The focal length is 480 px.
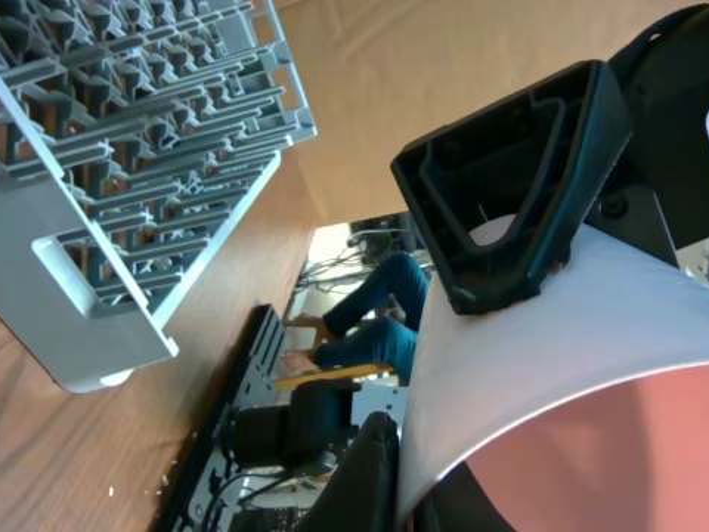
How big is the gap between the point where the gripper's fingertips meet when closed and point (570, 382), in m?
0.04

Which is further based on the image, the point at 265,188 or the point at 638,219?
the point at 265,188

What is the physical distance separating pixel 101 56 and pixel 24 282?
22.7 centimetres

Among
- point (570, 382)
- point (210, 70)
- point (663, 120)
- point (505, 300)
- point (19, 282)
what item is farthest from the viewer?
point (210, 70)

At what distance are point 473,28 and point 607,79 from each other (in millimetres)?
738

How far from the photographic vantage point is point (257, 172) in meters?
0.58

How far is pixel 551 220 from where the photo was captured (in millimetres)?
93

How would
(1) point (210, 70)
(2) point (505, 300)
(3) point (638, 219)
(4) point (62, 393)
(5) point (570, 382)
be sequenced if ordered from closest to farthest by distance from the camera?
(5) point (570, 382) < (2) point (505, 300) < (3) point (638, 219) < (4) point (62, 393) < (1) point (210, 70)

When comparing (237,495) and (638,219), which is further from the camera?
(237,495)

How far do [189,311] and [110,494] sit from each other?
0.642ft

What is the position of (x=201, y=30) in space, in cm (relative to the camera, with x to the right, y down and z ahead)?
(-19.4, -30.1, 62.9)

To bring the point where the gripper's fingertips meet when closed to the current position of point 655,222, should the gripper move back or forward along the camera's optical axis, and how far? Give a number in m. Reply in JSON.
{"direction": "forward", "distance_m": 0.048}

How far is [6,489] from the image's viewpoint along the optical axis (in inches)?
12.93

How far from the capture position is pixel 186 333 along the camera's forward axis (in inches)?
20.95

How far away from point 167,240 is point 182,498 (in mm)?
243

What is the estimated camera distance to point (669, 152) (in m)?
0.17

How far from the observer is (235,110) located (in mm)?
626

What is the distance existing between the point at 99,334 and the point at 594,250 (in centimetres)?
33.7

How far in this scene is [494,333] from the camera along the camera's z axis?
87 millimetres

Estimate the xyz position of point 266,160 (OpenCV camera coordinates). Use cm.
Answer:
(-11.0, -13.4, 62.1)

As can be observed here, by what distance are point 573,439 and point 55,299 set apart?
33.0 cm

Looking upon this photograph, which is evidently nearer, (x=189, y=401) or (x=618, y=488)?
(x=618, y=488)

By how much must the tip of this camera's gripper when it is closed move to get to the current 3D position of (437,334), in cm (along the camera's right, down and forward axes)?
(1.0, -1.9, 0.7)

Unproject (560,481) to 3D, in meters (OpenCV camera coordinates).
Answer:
(0.055, 0.058, 0.123)

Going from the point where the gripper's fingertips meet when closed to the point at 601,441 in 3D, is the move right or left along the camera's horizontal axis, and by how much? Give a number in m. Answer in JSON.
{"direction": "right", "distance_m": 0.059}

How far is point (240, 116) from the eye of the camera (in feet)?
1.95

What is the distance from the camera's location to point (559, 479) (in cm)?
12.3
